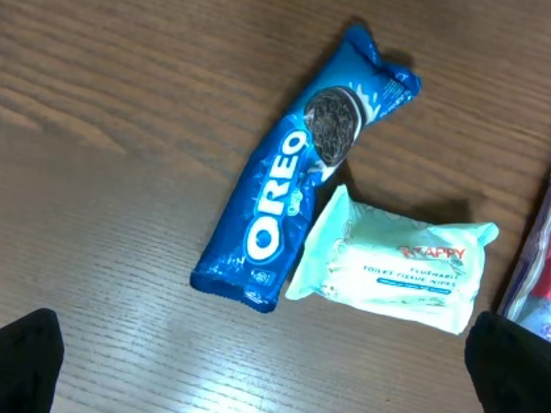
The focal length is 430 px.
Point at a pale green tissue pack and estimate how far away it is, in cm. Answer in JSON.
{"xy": [395, 266], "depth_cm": 26.2}
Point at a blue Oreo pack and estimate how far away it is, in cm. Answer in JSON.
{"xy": [362, 86], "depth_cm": 26.2}
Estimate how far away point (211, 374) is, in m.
0.30
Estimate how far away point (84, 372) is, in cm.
30.1
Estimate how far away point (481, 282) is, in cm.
30.1
